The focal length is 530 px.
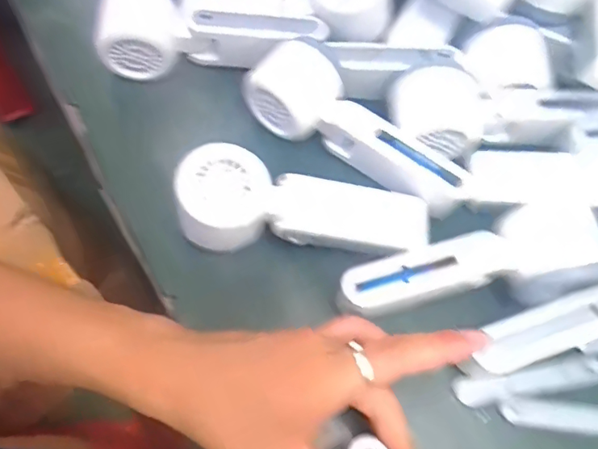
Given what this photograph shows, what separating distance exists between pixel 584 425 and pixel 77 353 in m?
0.305

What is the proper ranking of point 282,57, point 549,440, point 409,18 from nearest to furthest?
point 549,440 → point 282,57 → point 409,18

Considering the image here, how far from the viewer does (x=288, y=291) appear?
1.212 feet

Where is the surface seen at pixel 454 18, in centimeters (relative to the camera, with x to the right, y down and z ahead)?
(11.7, -15.6, 40.8)

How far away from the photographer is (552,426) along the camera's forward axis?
334 mm

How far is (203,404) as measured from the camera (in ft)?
0.905

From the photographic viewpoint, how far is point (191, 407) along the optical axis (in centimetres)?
27.7

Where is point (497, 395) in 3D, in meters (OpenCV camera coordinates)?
(0.123, 0.106, 0.336)

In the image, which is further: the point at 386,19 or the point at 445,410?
the point at 386,19

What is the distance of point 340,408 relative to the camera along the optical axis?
0.875ft

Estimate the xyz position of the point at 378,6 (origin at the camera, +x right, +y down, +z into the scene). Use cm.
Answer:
(6.1, -16.6, 40.8)

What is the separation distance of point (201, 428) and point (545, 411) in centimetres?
21.2

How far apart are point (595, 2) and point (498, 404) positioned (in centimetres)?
28.4

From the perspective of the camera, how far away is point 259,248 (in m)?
0.354

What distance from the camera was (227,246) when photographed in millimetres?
352

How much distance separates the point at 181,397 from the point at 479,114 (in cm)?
27.7

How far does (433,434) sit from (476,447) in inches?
1.04

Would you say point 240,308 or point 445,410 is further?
point 240,308

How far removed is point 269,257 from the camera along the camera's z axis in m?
0.358

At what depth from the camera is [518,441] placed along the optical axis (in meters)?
0.332

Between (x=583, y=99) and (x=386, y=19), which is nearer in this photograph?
(x=583, y=99)

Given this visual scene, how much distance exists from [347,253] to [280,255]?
4.5 cm

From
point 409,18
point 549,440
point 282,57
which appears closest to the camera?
point 549,440
